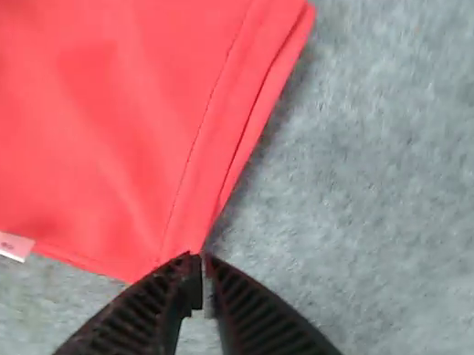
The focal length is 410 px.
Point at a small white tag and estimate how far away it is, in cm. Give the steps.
Position in the image: (10, 245)
Edge pixels: (5, 257), (13, 234)
Span in pixels = √((13 − 5)² + (257 − 234)²) = 24 px
Actual span ≈ 1.1 cm
Distance = focal length × actual span ÷ span in pixels = 410 × 1.1 ÷ 24 = 18.8 cm
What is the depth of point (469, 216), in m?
0.224
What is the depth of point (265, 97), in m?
0.180
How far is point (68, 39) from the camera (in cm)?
17.6
